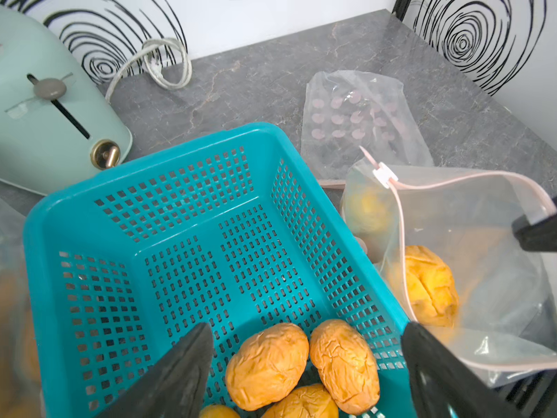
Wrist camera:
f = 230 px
**Question:** Moving forward 20 inches along where it's aimed, does the hand stay short of the teal basket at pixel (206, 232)? (yes/no)
**Answer:** No.

**Question:** Is the gripper more to the left than the teal basket is? (yes/no)
**Answer:** No.

